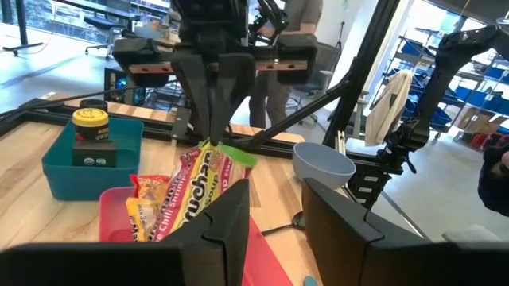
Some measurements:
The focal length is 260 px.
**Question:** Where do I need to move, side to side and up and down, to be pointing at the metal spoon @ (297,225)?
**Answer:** 64 mm to the right, 238 mm down

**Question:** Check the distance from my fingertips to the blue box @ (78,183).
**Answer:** about 384 mm

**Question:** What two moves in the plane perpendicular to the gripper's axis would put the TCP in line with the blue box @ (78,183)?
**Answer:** 274 mm to the left, 126 mm down

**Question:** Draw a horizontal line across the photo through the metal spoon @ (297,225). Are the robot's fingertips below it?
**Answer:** no

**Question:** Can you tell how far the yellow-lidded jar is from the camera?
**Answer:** about 413 mm

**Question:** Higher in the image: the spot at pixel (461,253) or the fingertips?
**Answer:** the fingertips

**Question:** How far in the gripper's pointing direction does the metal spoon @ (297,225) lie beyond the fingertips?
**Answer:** about 290 mm

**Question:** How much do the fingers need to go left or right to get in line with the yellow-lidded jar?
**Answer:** 281 mm to the left

